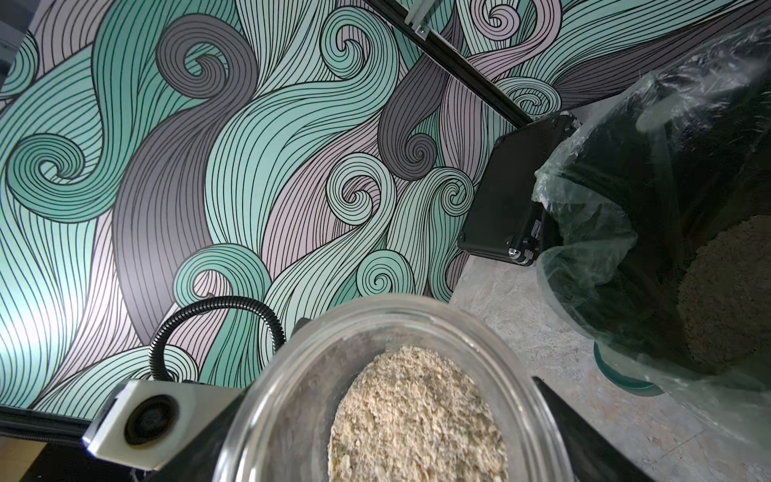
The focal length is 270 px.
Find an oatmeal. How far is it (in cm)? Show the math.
Pixel: (416, 416)
Edges: (336, 414), (491, 414)
Apparent size = 491 - 336 = 155 px
True size: about 4.5 cm
Distance from the camera = focal length * true size / apparent size = 270 * 4.5 / 155 = 7.8 cm
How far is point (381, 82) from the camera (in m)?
0.64
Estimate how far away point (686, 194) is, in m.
0.24
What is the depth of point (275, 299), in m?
0.64
